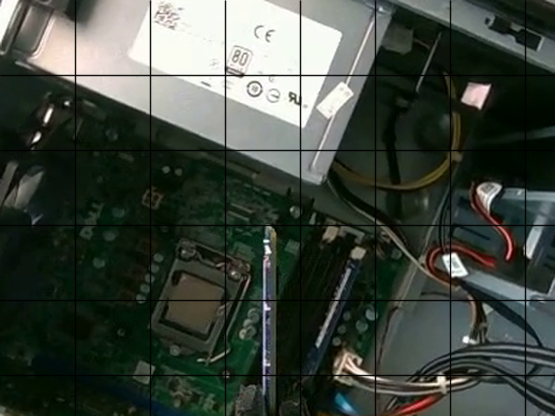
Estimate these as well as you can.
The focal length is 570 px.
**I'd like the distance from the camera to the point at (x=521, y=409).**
Maybe 42.1 centimeters.

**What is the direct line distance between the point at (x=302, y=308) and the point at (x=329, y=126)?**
Close to 17.0 centimeters.

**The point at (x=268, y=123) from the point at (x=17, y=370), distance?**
I get 23.0 centimeters.

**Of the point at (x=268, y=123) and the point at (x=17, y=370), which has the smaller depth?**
The point at (x=268, y=123).

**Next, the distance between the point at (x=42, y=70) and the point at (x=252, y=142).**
About 9.2 centimeters, straight-line.

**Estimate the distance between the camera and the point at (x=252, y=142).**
23.3 centimeters or so.

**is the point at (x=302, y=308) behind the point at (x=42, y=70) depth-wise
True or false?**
True.

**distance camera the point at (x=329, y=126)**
23.5 centimeters from the camera.

